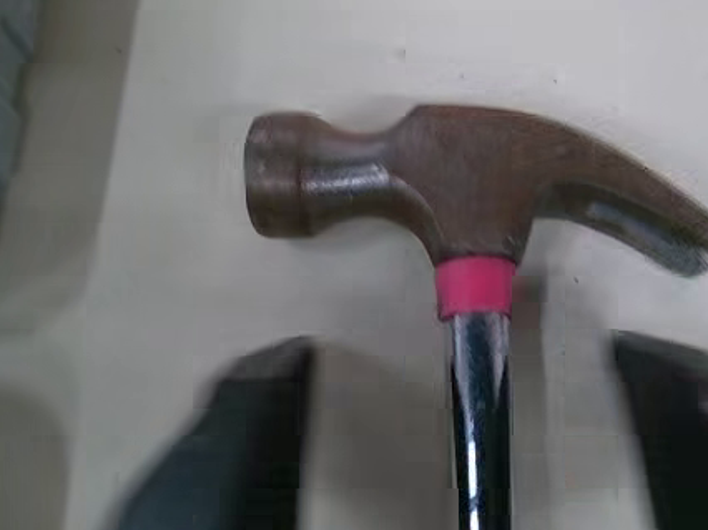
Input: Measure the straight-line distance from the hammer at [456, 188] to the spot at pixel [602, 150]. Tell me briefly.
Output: 0.025m or so.
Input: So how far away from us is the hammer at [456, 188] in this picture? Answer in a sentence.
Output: It's roughly 0.098m from the lens.
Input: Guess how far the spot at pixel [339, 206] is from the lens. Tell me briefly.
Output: Close to 0.103m.
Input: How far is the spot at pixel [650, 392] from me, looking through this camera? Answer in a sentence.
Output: It's 0.091m away.
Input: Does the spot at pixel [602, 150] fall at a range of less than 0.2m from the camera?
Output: Yep.
